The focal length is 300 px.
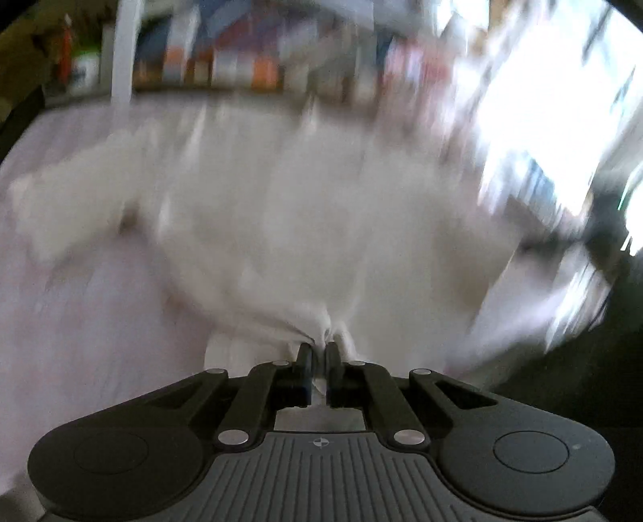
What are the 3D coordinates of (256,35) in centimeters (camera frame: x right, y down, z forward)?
(-13.9, -51.9, 47.7)

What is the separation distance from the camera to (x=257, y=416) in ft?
0.221

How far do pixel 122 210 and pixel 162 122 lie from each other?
23.0cm

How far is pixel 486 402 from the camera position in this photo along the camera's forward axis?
7.1cm

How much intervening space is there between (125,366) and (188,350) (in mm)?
56

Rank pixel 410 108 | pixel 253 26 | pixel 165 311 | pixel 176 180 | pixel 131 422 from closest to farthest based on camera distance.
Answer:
1. pixel 131 422
2. pixel 165 311
3. pixel 176 180
4. pixel 253 26
5. pixel 410 108

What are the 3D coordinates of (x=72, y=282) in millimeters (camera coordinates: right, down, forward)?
(-231, 4, 207)

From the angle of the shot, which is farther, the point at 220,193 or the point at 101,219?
the point at 220,193

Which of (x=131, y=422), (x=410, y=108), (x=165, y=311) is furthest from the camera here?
(x=410, y=108)

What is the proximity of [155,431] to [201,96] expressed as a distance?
62.7cm

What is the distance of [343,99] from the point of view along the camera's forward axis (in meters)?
0.652

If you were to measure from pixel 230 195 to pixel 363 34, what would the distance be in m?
0.584

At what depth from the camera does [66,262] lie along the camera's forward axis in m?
0.214

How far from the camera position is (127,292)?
0.744 feet

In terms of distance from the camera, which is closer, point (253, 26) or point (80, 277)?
point (80, 277)

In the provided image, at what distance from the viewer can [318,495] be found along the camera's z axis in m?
0.044

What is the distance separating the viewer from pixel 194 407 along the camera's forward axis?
2.68 inches

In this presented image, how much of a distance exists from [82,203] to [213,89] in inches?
15.51

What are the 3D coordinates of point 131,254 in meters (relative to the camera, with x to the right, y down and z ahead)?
(-0.184, -0.023, 0.248)

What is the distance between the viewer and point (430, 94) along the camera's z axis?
652mm

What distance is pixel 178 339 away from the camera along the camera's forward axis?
0.728 feet
